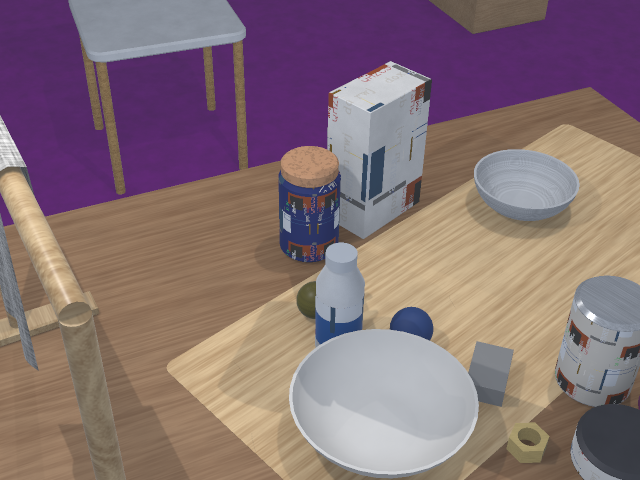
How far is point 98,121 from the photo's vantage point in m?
2.877

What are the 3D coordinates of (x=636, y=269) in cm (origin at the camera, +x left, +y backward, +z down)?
(-36.2, -101.0, 3.4)

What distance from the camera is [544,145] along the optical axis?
3.976 feet

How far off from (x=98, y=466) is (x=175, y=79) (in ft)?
9.119

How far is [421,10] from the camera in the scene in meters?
3.653

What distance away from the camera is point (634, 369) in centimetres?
82.3

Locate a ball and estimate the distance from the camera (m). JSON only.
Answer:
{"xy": [413, 322], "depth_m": 0.878}

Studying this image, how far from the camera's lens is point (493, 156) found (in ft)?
3.668

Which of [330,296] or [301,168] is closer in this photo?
[330,296]

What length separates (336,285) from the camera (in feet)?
2.742

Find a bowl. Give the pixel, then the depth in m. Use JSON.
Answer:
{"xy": [525, 184], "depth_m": 1.127}

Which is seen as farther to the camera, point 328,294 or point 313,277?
point 313,277

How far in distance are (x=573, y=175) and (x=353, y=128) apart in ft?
0.987

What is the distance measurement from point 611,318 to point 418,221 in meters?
0.332

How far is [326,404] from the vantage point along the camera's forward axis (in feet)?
2.741

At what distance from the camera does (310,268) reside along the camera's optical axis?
1.004 metres

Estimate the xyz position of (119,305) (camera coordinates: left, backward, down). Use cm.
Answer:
(21.6, -95.2, 7.1)

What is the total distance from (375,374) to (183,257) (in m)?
0.283

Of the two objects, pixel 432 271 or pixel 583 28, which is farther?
pixel 583 28
